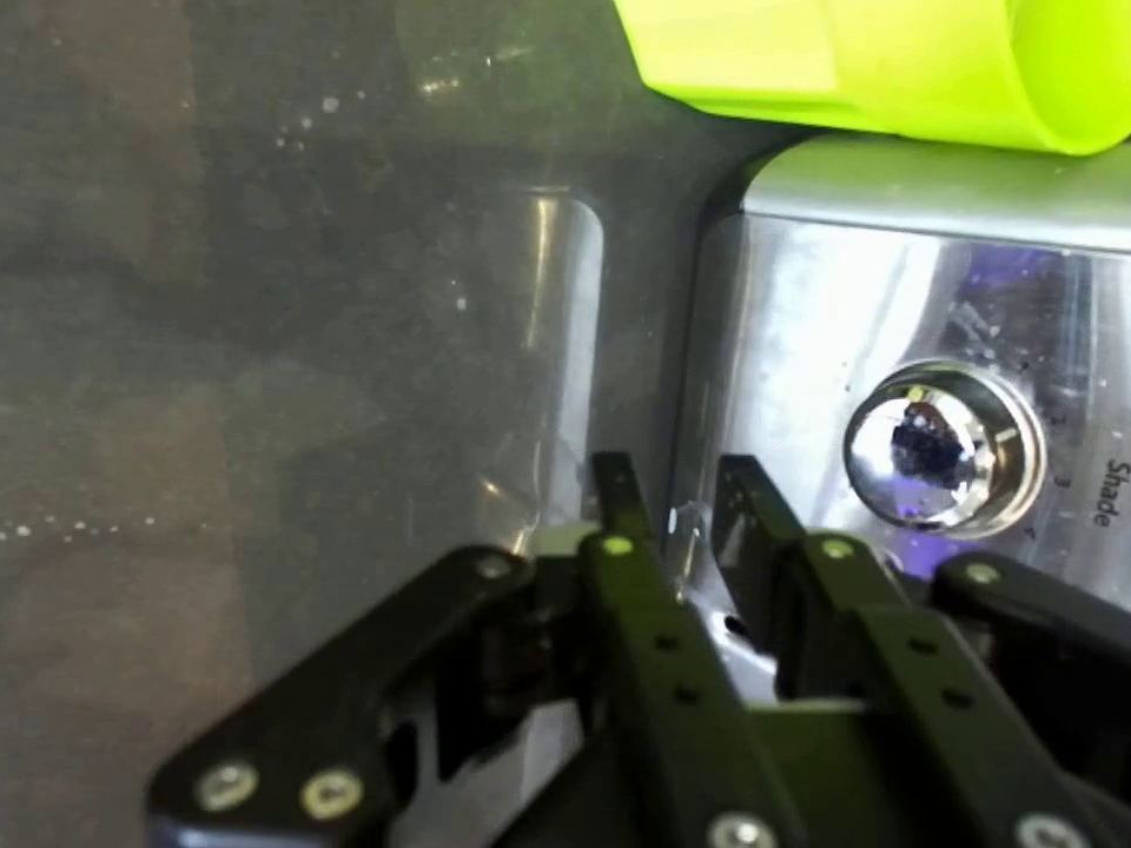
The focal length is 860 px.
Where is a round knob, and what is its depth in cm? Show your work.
Location: (943, 449)
Edge pixels: (930, 530), (961, 364)
Apparent size = sqrt((961 - 930)**2 + (530 - 364)**2) = 169 px
True size ~ 3.7 cm
Distance from the camera = focal length * true size / apparent size = 860 * 3.7 / 169 = 18.8 cm
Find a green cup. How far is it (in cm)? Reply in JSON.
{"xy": [1089, 54], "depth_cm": 18.3}
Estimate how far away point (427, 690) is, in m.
0.099
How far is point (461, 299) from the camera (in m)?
0.237
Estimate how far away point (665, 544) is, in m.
0.271
